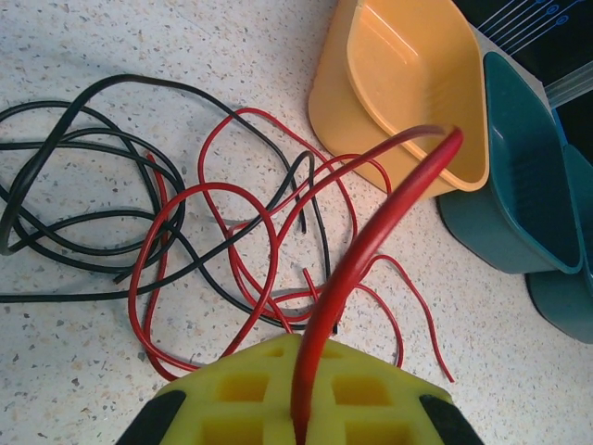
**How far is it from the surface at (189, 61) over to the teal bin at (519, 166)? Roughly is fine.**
Straight line: 43 cm.

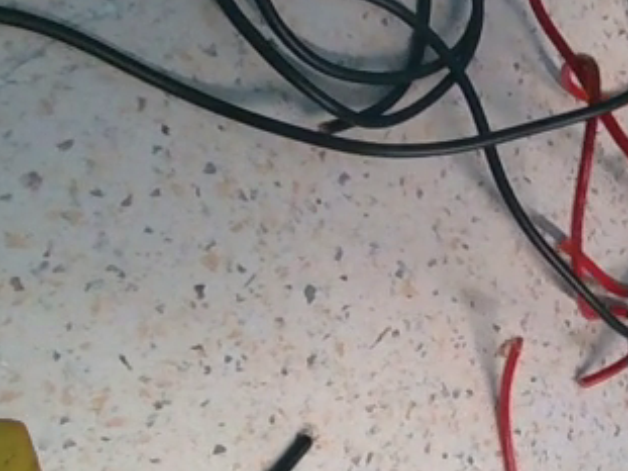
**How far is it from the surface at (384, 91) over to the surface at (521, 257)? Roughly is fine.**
Straight line: 7 cm.

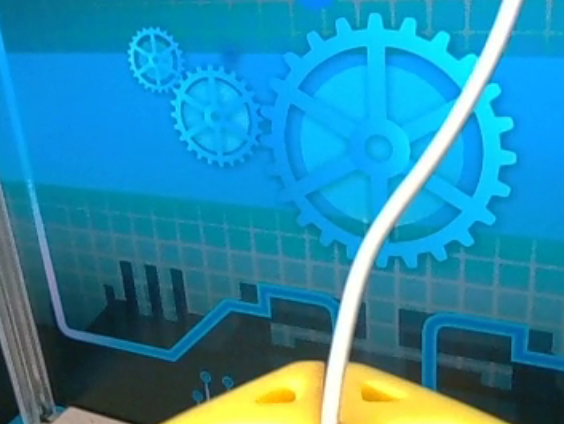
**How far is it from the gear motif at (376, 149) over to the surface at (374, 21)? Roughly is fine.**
Straight line: 14 cm.

